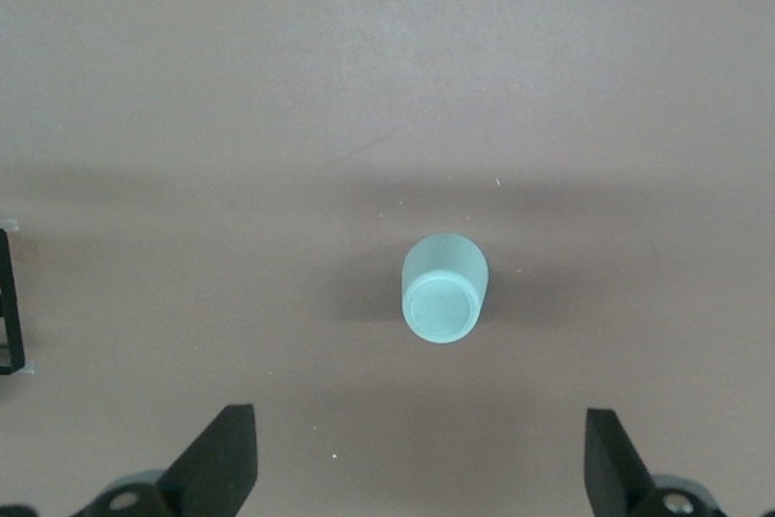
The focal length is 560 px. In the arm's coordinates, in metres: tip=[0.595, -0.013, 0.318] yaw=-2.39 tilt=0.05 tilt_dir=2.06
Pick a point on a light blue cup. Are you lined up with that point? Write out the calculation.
Light blue cup: pixel (446, 270)
Where the gripper would land: (451, 227)
Offset right in the picture ≈ -0.004 m
Offset up in the picture ≈ -0.019 m
Picture right, in the arm's axes = (cos(yaw), sin(yaw)) = (cos(-2.39), sin(-2.39)) = (-0.731, -0.683)
Picture up, in the arm's axes = (-sin(yaw), cos(yaw)) = (0.683, -0.731)
Move = offset right · picture right + offset up · picture up = -0.004 · (-0.731, -0.683) + (-0.019) · (0.683, -0.731) = (-0.010, 0.017) m
Target = tip + move = (0.595, -0.013) + (-0.010, 0.017) = (0.585, 0.004) m
Length of the move = √((-0.010)² + 0.017²) = 0.01972 m
Lined up (within 0.02 m)? 0.01972 < 0.02, so yes
